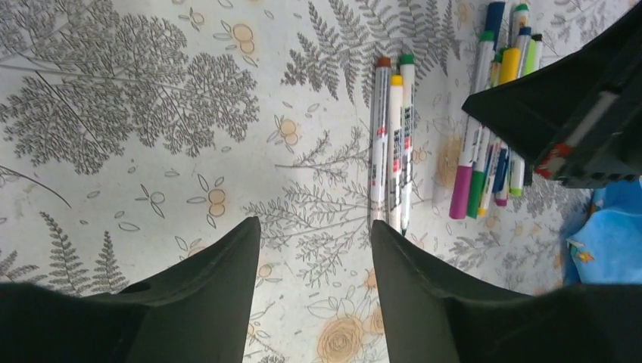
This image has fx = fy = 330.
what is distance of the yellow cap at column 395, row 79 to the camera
I'd estimate 229 mm.

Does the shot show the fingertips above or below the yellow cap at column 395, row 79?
In the shot, the fingertips are below the yellow cap at column 395, row 79.

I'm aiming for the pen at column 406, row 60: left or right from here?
Right.

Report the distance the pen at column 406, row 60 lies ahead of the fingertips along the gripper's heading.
About 135 mm.

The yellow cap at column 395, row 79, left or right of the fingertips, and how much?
It's 53 mm to the right.

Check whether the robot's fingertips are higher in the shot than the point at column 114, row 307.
Yes.

